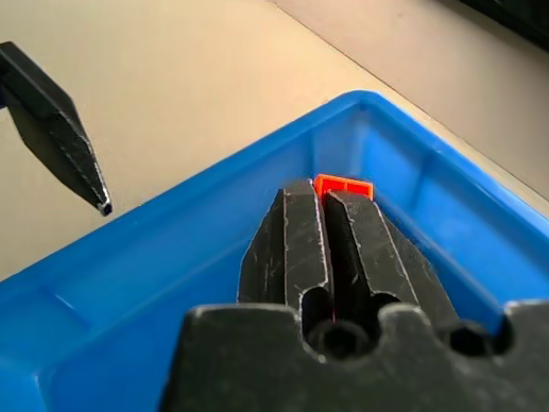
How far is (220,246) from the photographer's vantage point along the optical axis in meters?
0.213

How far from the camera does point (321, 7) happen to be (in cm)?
35.1

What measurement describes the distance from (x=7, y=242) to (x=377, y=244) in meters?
0.256

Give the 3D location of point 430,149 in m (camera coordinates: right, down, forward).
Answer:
(0.068, -0.025, 0.178)

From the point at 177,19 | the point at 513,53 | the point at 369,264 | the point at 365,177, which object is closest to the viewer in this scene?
the point at 369,264

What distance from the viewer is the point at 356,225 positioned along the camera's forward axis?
3.00 inches

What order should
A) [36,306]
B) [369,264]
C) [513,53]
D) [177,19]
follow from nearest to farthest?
[369,264] → [36,306] → [513,53] → [177,19]

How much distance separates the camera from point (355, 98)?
0.200 m

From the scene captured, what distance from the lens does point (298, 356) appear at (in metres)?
0.056

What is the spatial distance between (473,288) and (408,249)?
0.477ft

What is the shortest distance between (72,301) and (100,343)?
0.035 meters

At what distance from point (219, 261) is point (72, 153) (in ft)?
0.312

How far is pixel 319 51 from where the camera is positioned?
32.0 cm

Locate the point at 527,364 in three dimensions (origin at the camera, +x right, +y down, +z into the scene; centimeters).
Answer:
(3.3, 2.0, 5.3)

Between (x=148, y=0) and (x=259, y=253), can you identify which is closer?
(x=259, y=253)

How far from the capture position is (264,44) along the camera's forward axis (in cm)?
33.4

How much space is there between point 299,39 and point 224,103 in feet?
0.292

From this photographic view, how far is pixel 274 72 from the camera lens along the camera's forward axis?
312mm

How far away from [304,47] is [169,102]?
0.372 feet

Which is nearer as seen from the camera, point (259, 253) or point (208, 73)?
point (259, 253)

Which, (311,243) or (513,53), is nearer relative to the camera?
(311,243)

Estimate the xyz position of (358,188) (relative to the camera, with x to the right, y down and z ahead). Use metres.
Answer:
(0.026, -0.006, 0.131)

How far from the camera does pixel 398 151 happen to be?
197 mm
